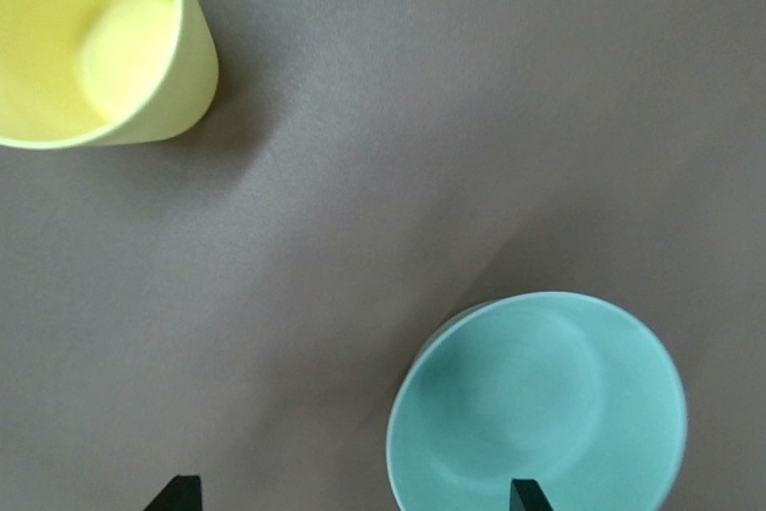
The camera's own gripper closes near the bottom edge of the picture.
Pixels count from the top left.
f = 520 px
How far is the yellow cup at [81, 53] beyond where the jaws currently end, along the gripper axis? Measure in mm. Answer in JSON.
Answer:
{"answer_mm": 42}
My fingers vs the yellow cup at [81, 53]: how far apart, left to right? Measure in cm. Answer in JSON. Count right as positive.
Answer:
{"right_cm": -10.6}
